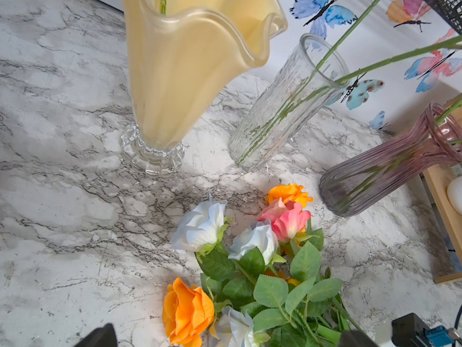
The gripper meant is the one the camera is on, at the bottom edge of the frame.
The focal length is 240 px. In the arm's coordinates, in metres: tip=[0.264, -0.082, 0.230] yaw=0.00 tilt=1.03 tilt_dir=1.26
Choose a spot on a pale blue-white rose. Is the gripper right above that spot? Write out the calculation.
Pale blue-white rose: at (257, 236)
Where the gripper would land: (139, 339)
Error right in the image ≈ 0.111 m
Error up in the image ≈ 0.105 m
Image right, in the arm's axes = (cos(yaw), sin(yaw)) = (cos(0.00), sin(0.00)) = (1.000, 0.000)
Image up, in the arm's axes = (-sin(yaw), cos(yaw)) = (0.000, 1.000)
Move = error right · image right + error up · image up = 0.111 · (1.000, 0.000) + 0.105 · (0.000, 1.000) = (0.111, 0.105) m
New position = tip + move = (0.264, -0.082) + (0.111, 0.105) = (0.375, 0.023) m
Length of the move = √(0.111² + 0.105²) = 0.153 m
Lined up (within 0.02 m)? 0.153 ≥ 0.02, so no
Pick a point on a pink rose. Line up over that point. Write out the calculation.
Pink rose: at (288, 218)
Where the gripper would land: (139, 339)
Error right in the image ≈ 0.163 m
Error up in the image ≈ 0.137 m
Image right, in the arm's axes = (cos(yaw), sin(yaw)) = (cos(0.00), sin(0.00)) = (1.000, 0.000)
Image up, in the arm's axes = (-sin(yaw), cos(yaw)) = (0.000, 1.000)
Move = error right · image right + error up · image up = 0.163 · (1.000, 0.000) + 0.137 · (0.000, 1.000) = (0.163, 0.137) m
New position = tip + move = (0.264, -0.082) + (0.163, 0.137) = (0.427, 0.055) m
Length of the move = √(0.163² + 0.137²) = 0.213 m
Lined up before the move (within 0.02 m)? 0.213 ≥ 0.02, so no
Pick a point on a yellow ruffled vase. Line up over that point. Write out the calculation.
Yellow ruffled vase: at (195, 46)
Where the gripper would land: (139, 339)
Error right in the image ≈ -0.022 m, after correcting for the viewing angle (in raw pixels, the point is right of the landing spot)
Error up in the image ≈ 0.172 m
Image right, in the arm's axes = (cos(yaw), sin(yaw)) = (cos(0.00), sin(0.00)) = (1.000, 0.000)
Image up, in the arm's axes = (-sin(yaw), cos(yaw)) = (0.000, 1.000)
Move = error right · image right + error up · image up = -0.022 · (1.000, 0.000) + 0.172 · (0.000, 1.000) = (-0.022, 0.172) m
New position = tip + move = (0.264, -0.082) + (-0.022, 0.172) = (0.242, 0.090) m
Length of the move = √((-0.022)² + 0.172²) = 0.173 m
Lined up before the move (within 0.02 m)? 0.173 ≥ 0.02, so no
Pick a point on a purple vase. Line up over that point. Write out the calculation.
Purple vase: at (362, 179)
Where the gripper would land: (139, 339)
Error right in the image ≈ 0.318 m
Error up in the image ≈ 0.228 m
Image right, in the arm's axes = (cos(yaw), sin(yaw)) = (cos(0.00), sin(0.00)) = (1.000, 0.000)
Image up, in the arm's axes = (-sin(yaw), cos(yaw)) = (0.000, 1.000)
Move = error right · image right + error up · image up = 0.318 · (1.000, 0.000) + 0.228 · (0.000, 1.000) = (0.318, 0.228) m
New position = tip + move = (0.264, -0.082) + (0.318, 0.228) = (0.582, 0.146) m
Length of the move = √(0.318² + 0.228²) = 0.391 m
Lined up before the move (within 0.02 m)? 0.391 ≥ 0.02, so no
